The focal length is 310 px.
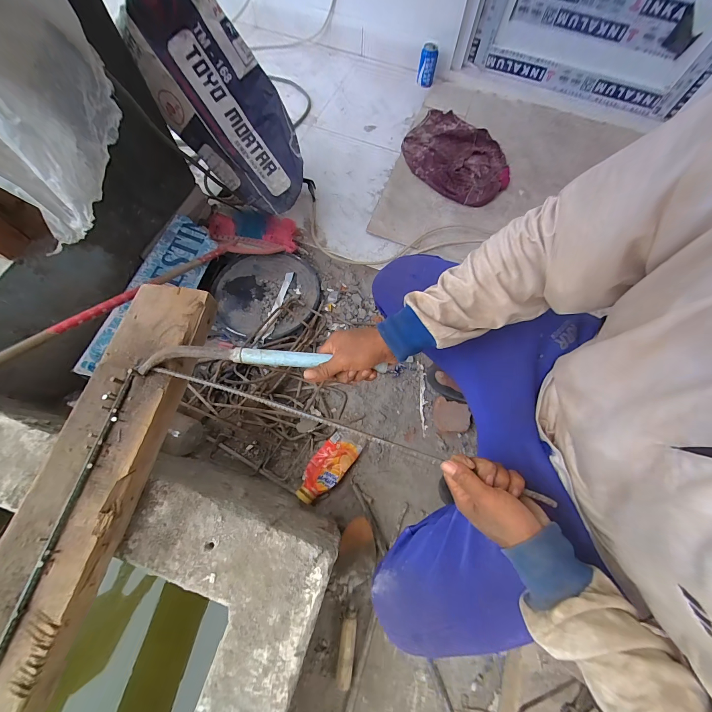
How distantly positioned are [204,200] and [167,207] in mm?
173

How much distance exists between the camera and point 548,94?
1.233 metres

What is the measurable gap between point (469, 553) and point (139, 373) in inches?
19.88

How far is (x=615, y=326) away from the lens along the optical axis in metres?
0.271

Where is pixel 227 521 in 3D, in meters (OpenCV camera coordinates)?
(-0.175, 0.225, 0.420)

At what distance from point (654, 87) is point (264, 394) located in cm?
172.2

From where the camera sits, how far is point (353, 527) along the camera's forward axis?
623 mm

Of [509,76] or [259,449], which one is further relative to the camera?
[509,76]

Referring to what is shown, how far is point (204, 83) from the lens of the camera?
0.645 m

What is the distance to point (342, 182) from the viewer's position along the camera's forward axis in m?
1.016

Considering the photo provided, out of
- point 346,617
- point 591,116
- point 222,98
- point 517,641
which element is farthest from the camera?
point 591,116

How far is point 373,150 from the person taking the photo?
109.2 cm

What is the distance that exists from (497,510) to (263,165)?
81.7 cm

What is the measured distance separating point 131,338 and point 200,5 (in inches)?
24.76

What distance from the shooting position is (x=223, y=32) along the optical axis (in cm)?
59.5

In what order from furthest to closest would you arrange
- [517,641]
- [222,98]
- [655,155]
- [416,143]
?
[416,143]
[222,98]
[517,641]
[655,155]

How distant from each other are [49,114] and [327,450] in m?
0.662

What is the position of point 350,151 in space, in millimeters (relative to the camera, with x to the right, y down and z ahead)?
(-19, -714, 1076)

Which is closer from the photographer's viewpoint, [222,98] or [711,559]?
[711,559]

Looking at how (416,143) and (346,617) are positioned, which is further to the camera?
(416,143)

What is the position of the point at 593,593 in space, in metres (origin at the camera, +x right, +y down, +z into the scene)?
(0.218, 0.218, 0.282)

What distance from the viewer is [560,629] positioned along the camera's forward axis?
0.912 feet

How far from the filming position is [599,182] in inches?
10.36
